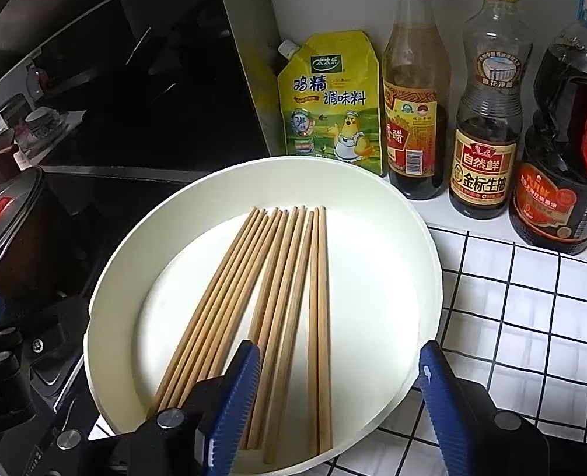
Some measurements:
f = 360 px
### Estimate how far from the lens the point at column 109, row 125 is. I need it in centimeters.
53.4 centimeters

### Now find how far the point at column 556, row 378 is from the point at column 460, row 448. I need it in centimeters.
23.3 centimeters

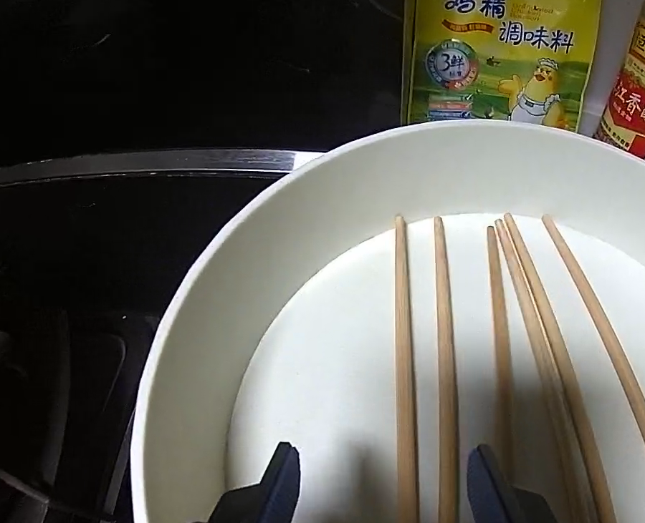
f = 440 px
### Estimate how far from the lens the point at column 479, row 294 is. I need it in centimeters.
20.1 centimeters

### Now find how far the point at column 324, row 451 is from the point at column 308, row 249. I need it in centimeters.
9.1 centimeters

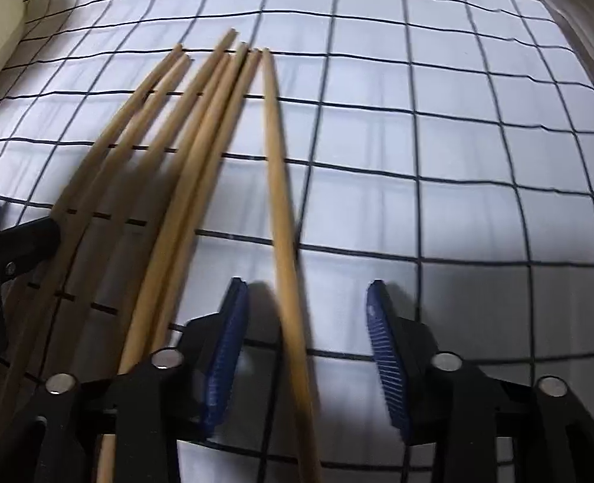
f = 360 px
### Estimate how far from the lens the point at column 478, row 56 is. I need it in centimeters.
17.6 centimeters

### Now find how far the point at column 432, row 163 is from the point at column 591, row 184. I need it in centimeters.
8.7 centimeters

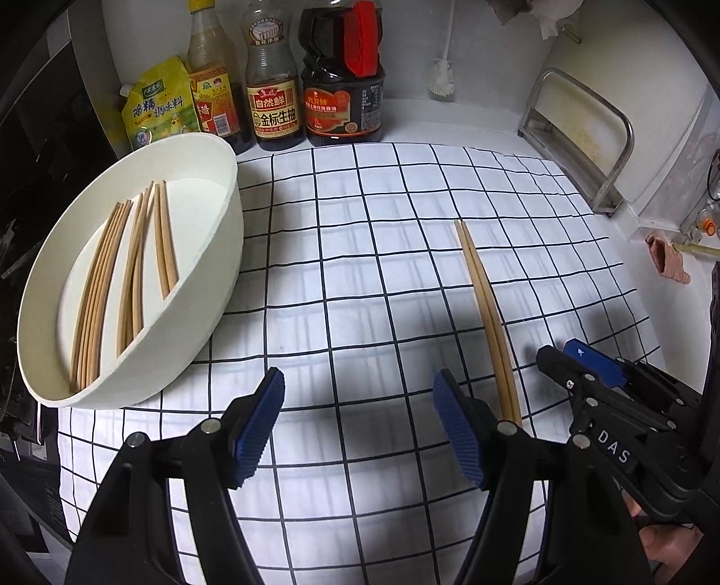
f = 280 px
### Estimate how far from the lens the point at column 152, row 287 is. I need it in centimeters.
18.5 centimeters

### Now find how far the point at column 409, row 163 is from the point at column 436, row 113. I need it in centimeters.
17.8 centimeters

